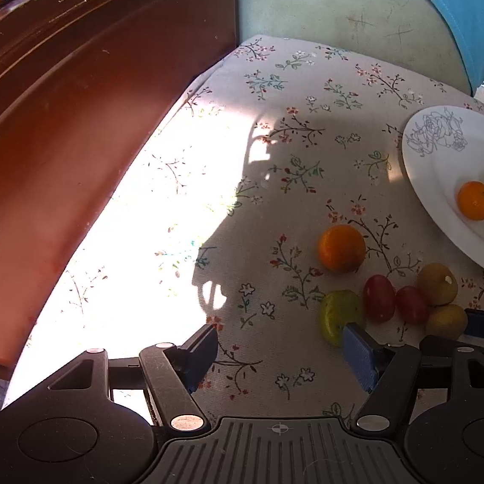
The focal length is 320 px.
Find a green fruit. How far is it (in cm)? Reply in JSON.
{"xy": [340, 308], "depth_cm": 17.9}
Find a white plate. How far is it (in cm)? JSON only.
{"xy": [451, 145], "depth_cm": 26.9}
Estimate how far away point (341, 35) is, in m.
0.32
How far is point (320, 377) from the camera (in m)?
0.18
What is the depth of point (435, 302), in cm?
18.9
